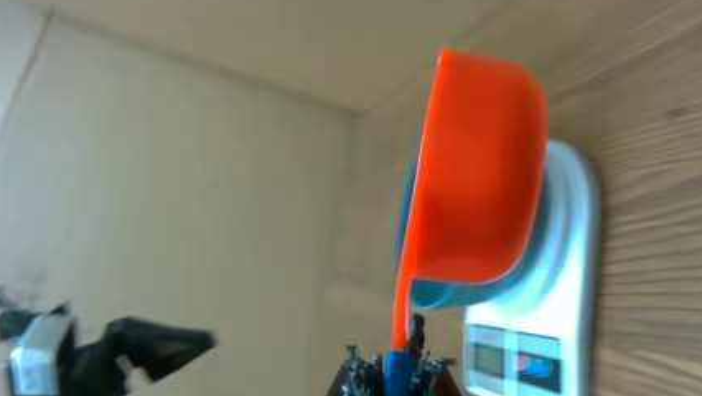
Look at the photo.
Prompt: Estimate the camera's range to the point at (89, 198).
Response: Approximately 107.2 cm.

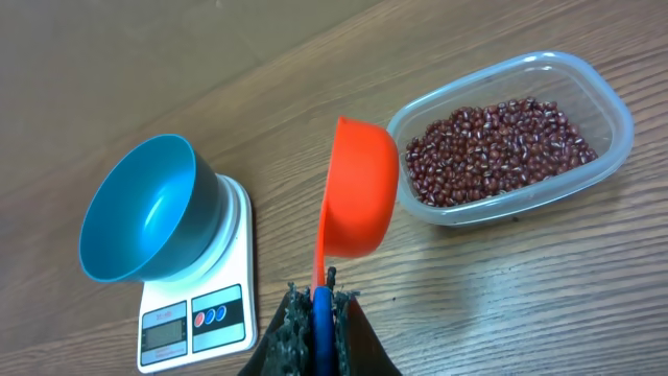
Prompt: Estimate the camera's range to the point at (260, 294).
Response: Approximately 36.2 cm.

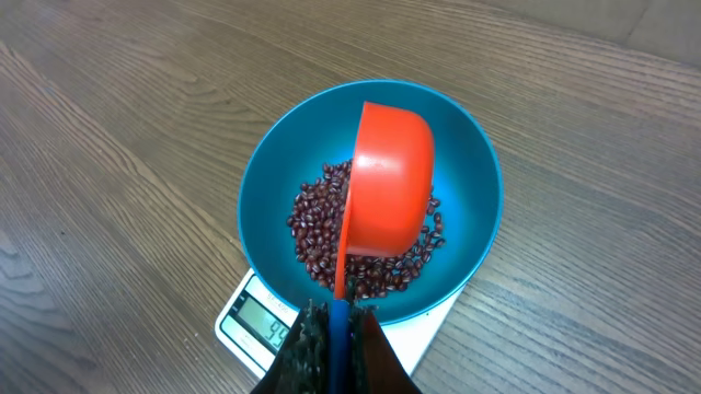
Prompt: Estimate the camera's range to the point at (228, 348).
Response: Approximately 30.5 cm.

